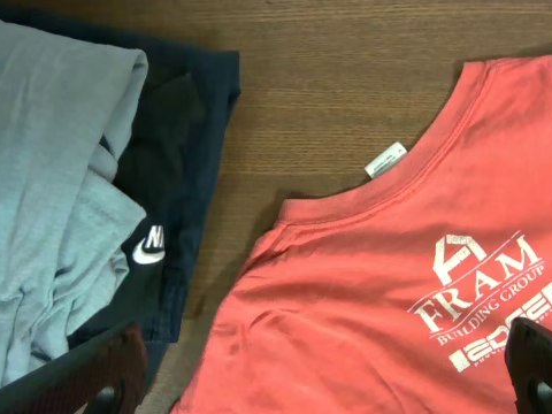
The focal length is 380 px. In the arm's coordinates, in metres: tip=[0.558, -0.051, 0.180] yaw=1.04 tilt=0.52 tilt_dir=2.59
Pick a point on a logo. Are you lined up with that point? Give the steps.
Logo: pixel (145, 258)
Going straight down, the gripper lands at: (324, 267)
Error right in the image: about -0.113 m
Error up in the image: about 0.009 m
Image right, in the arm's axes = (cos(yaw), sin(yaw)) = (cos(1.04), sin(1.04)) = (0.506, 0.862)
Image up, in the arm's axes = (-sin(yaw), cos(yaw)) = (-0.862, 0.506)
Move = error right * image right + error up * image up = -0.113 * (0.506, 0.862) + 0.009 * (-0.862, 0.506) = (-0.065, -0.093) m
Goal = tip + move = (0.558, -0.051) + (-0.065, -0.093) = (0.493, -0.144) m
Length of the move = sqrt((-0.065)^2 + (-0.093)^2) = 0.113 m
Lined up (within 0.02 m)? 0.113 >= 0.02, so no
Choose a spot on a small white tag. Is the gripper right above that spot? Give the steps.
Small white tag: pixel (395, 153)
Going straight down, the gripper lands at: (324, 267)
Error right in the image: about 0.053 m
Error up in the image: about 0.087 m
Image right, in the arm's axes = (cos(yaw), sin(yaw)) = (cos(1.04), sin(1.04)) = (0.506, 0.862)
Image up, in the arm's axes = (-sin(yaw), cos(yaw)) = (-0.862, 0.506)
Move = error right * image right + error up * image up = 0.053 * (0.506, 0.862) + 0.087 * (-0.862, 0.506) = (-0.048, 0.090) m
Goal = tip + move = (0.558, -0.051) + (-0.048, 0.090) = (0.510, 0.039) m
Length of the move = sqrt((-0.048)^2 + 0.090^2) = 0.102 m
Lined up (within 0.02 m)? 0.102 >= 0.02, so no
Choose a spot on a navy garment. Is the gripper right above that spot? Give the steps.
Navy garment: pixel (150, 298)
Going straight down, the gripper lands at: (324, 267)
Error right in the image: about -0.113 m
Error up in the image: about -0.017 m
Image right, in the arm's axes = (cos(yaw), sin(yaw)) = (cos(1.04), sin(1.04)) = (0.506, 0.862)
Image up, in the arm's axes = (-sin(yaw), cos(yaw)) = (-0.862, 0.506)
Move = error right * image right + error up * image up = -0.113 * (0.506, 0.862) + (-0.017) * (-0.862, 0.506) = (-0.043, -0.106) m
Goal = tip + move = (0.558, -0.051) + (-0.043, -0.106) = (0.515, -0.157) m
Length of the move = sqrt((-0.043)^2 + (-0.106)^2) = 0.114 m
Lined up (within 0.02 m)? 0.114 >= 0.02, so no
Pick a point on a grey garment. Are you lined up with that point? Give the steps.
Grey garment: pixel (50, 86)
Going straight down, the gripper lands at: (324, 267)
Error right in the image: about -0.146 m
Error up in the image: about 0.102 m
Image right, in the arm's axes = (cos(yaw), sin(yaw)) = (cos(1.04), sin(1.04)) = (0.506, 0.862)
Image up, in the arm's axes = (-sin(yaw), cos(yaw)) = (-0.862, 0.506)
Move = error right * image right + error up * image up = -0.146 * (0.506, 0.862) + 0.102 * (-0.862, 0.506) = (-0.162, -0.074) m
Goal = tip + move = (0.558, -0.051) + (-0.162, -0.074) = (0.396, -0.125) m
Length of the move = sqrt((-0.162)^2 + (-0.074)^2) = 0.178 m
Lined up (within 0.02 m)? 0.178 >= 0.02, so no
